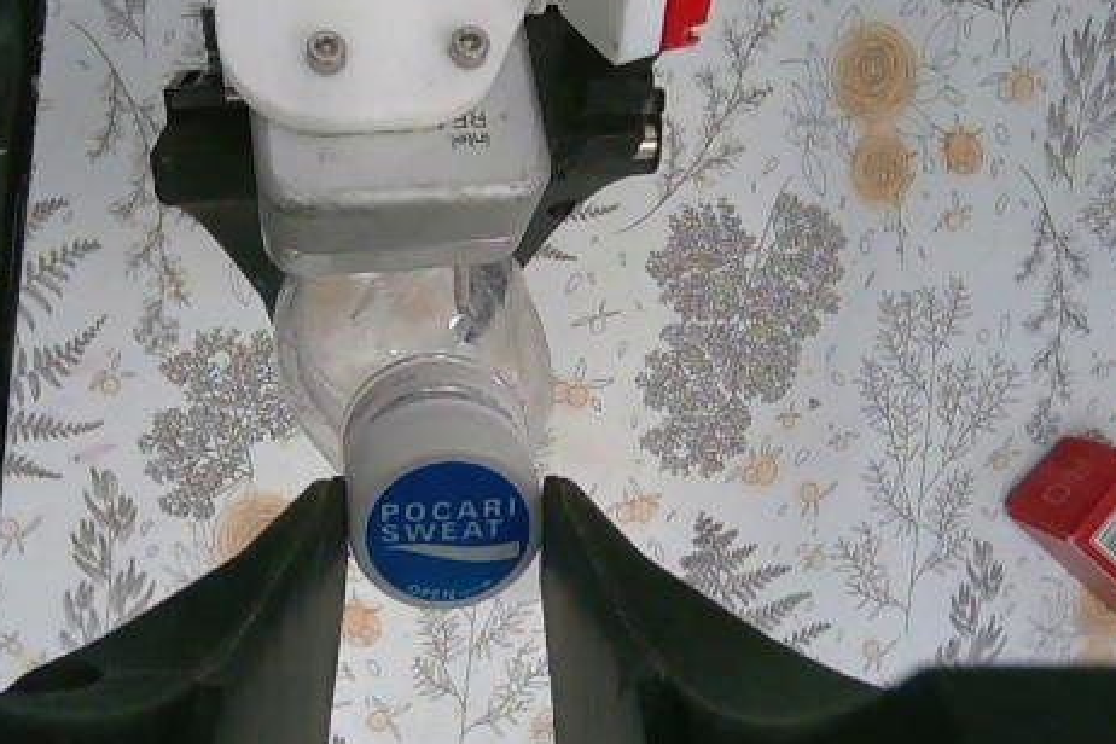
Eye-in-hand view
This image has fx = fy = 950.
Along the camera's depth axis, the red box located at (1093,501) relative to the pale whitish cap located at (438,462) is farther.
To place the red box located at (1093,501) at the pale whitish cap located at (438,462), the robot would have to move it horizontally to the left in the image.
